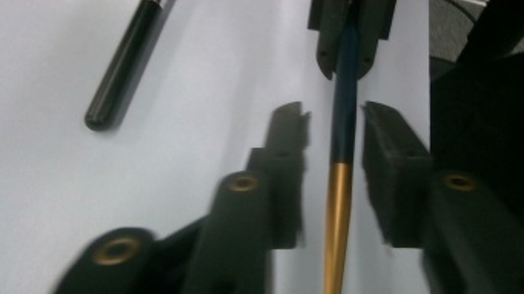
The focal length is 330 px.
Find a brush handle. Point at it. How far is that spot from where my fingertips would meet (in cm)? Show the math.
Where the fingertips would meet: at (329, 131), depth ≈ 11.4 cm
Brush handle: at (108, 100), depth ≈ 15.6 cm
Forward = object depth - fingertip depth = 15.6 - 11.4 = 4.2 cm
Right of the fingertips ≈ -10.0 cm
Down from the fingertips ≈ -1.2 cm
Distance = √(forward² + right² + down²) = √(4.2² + (-10.0)² + (-1.2)²) = 10.9 cm
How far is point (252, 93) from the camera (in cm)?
18.0
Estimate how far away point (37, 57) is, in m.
0.167
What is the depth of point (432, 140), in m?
0.276
